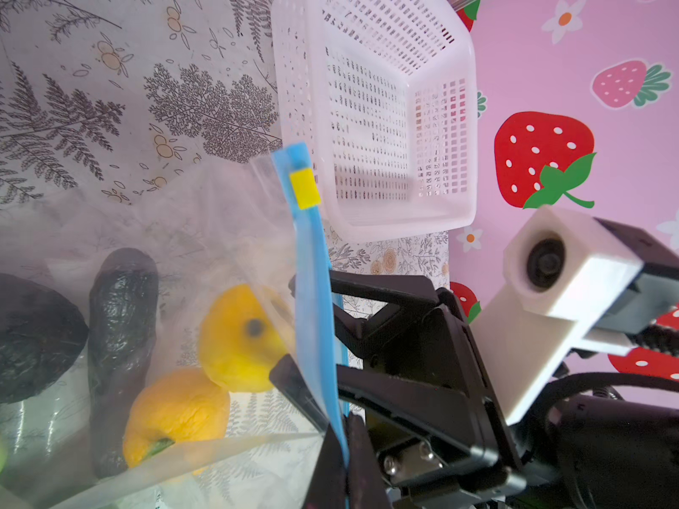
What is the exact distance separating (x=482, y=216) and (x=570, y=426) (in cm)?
57.2

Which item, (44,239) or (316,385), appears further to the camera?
(44,239)

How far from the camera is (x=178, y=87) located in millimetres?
245

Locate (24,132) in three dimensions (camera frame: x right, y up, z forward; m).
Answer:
(-0.193, 0.070, 0.183)

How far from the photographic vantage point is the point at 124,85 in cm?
21.9

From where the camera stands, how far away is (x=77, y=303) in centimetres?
19.5

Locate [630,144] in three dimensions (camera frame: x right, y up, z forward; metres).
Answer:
(0.493, 0.174, 0.477)

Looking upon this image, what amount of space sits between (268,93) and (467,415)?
0.319 m

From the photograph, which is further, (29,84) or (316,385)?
(29,84)

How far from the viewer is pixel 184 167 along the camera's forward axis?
24.9 cm

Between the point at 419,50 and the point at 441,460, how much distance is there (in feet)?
1.630

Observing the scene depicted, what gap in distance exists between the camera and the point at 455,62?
45.4 cm

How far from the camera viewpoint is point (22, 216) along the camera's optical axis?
182 millimetres

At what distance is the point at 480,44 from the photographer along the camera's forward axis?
0.618m

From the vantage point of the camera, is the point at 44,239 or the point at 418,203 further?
the point at 418,203

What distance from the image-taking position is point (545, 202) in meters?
0.568

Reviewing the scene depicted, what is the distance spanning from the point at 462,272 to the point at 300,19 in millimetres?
625

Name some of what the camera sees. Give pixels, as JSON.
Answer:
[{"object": "light-blue zipper", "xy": [312, 272]}, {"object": "yellow slider", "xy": [304, 189]}]
